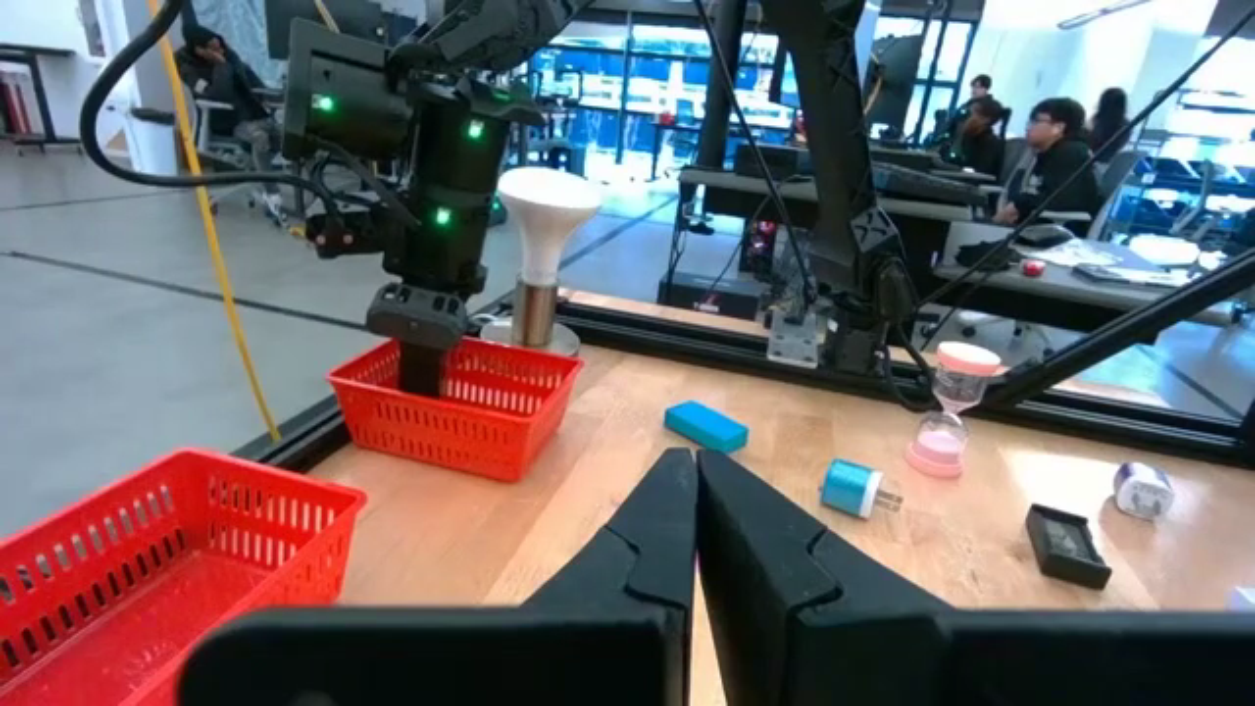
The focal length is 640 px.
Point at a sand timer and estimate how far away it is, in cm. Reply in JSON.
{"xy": [969, 363], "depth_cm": 46.2}
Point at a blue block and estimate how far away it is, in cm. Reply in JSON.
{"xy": [695, 420], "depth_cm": 50.5}
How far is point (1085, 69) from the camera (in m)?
3.599
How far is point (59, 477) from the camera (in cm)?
165.9
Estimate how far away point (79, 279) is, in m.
2.980
